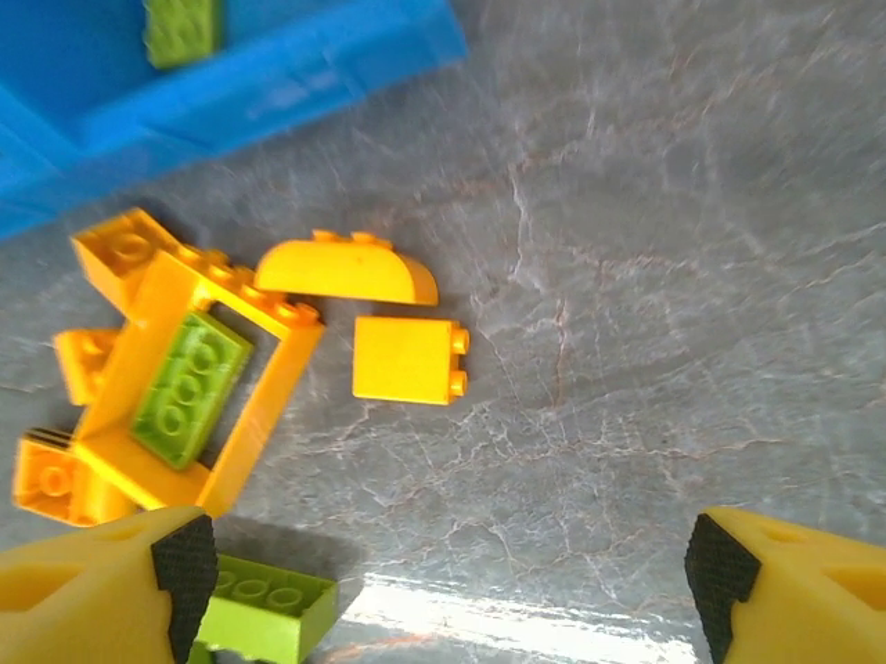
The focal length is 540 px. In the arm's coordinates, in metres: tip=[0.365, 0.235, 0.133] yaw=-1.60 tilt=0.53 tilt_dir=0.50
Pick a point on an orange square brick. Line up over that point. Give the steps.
Orange square brick: pixel (404, 360)
Going straight down, the gripper lands at: (538, 419)
Offset right in the image ≈ -0.048 m
Offset up in the image ≈ 0.024 m
Image right, in the arm's axes = (cos(yaw), sin(yaw)) = (cos(-1.60), sin(-1.60)) = (-0.029, -1.000)
Image up, in the arm's axes = (-sin(yaw), cos(yaw)) = (1.000, -0.029)
Move = offset right * image right + offset up * image up = -0.048 * (-0.029, -1.000) + 0.024 * (1.000, -0.029) = (0.025, 0.047) m
New position = tip + move = (0.365, 0.235) + (0.025, 0.047) = (0.390, 0.282) m
Distance to move = sqrt(0.025^2 + 0.047^2) = 0.053 m
Lined up before the move (within 0.02 m)? 0.053 >= 0.02, so no
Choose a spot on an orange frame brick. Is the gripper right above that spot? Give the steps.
Orange frame brick: pixel (128, 374)
Going straight down, the gripper lands at: (538, 419)
Offset right in the image ≈ -0.169 m
Offset up in the image ≈ 0.016 m
Image right, in the arm's axes = (cos(yaw), sin(yaw)) = (cos(-1.60), sin(-1.60)) = (-0.029, -1.000)
Image up, in the arm's axes = (-sin(yaw), cos(yaw)) = (1.000, -0.029)
Move = offset right * image right + offset up * image up = -0.169 * (-0.029, -1.000) + 0.016 * (1.000, -0.029) = (0.021, 0.169) m
New position = tip + move = (0.365, 0.235) + (0.021, 0.169) = (0.386, 0.404) m
Distance to move = sqrt(0.021^2 + 0.169^2) = 0.170 m
Lined up (within 0.02 m)? 0.170 >= 0.02, so no
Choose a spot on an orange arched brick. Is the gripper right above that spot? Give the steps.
Orange arched brick: pixel (348, 270)
Going straight down, the gripper lands at: (538, 419)
Offset right in the image ≈ -0.064 m
Offset up in the image ≈ 0.056 m
Image right, in the arm's axes = (cos(yaw), sin(yaw)) = (cos(-1.60), sin(-1.60)) = (-0.029, -1.000)
Image up, in the arm's axes = (-sin(yaw), cos(yaw)) = (1.000, -0.029)
Move = offset right * image right + offset up * image up = -0.064 * (-0.029, -1.000) + 0.056 * (1.000, -0.029) = (0.058, 0.062) m
New position = tip + move = (0.365, 0.235) + (0.058, 0.062) = (0.423, 0.297) m
Distance to move = sqrt(0.058^2 + 0.062^2) = 0.085 m
Lined up (within 0.02 m)? 0.085 >= 0.02, so no
